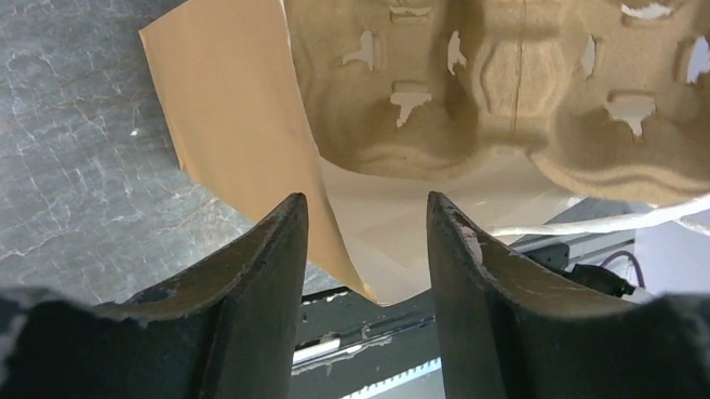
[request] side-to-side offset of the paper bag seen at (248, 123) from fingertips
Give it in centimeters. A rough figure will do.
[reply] left by 6 cm
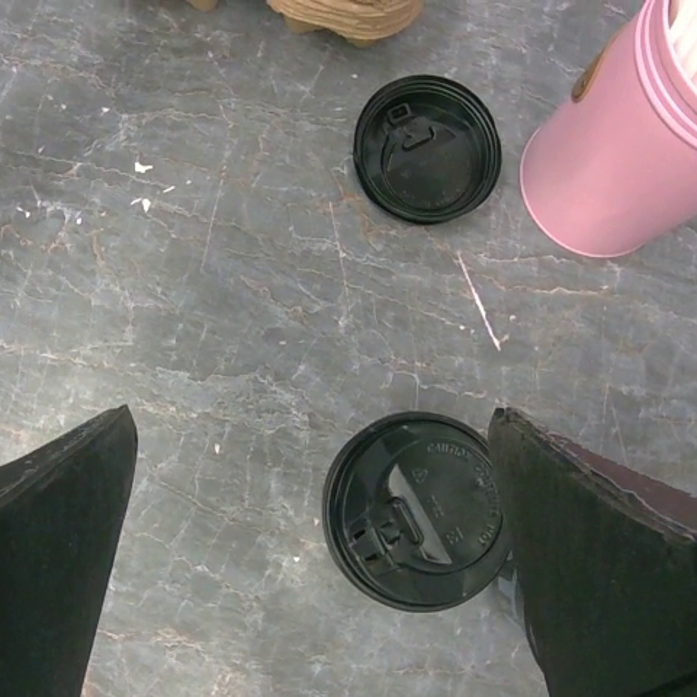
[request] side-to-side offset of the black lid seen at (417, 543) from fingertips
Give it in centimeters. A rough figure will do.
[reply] right by 5 cm
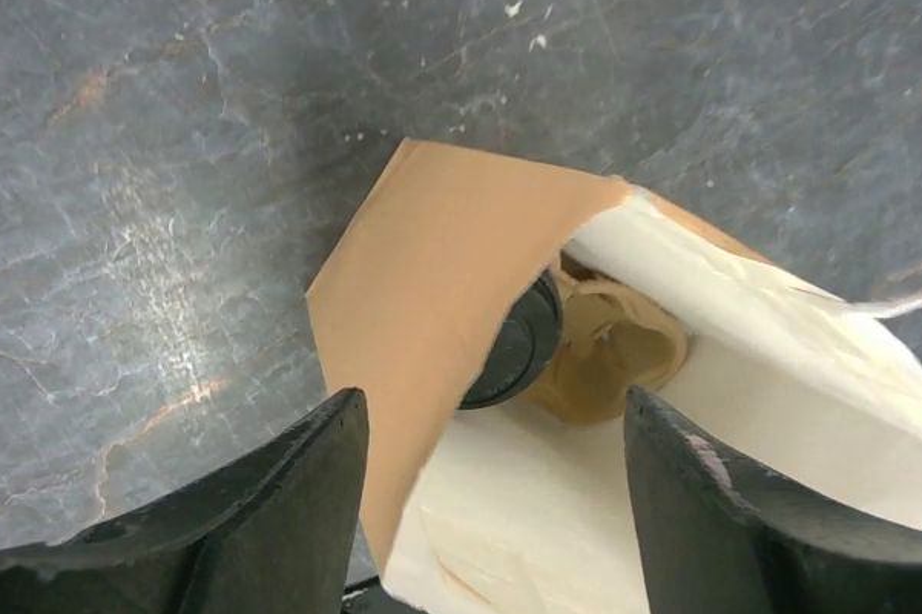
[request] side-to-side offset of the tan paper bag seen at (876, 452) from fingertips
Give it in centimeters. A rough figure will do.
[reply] right by 17 cm
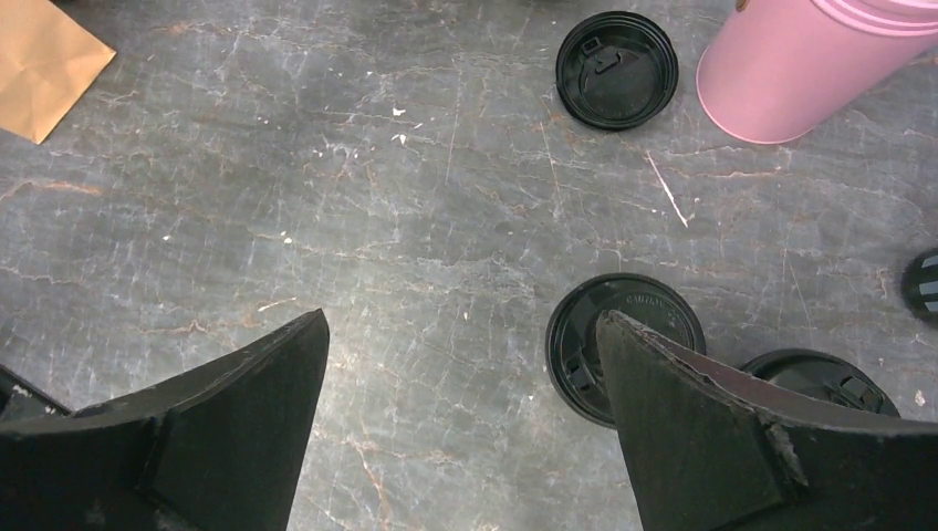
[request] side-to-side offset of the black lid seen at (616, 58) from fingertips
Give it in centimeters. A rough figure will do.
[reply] right by 12 cm
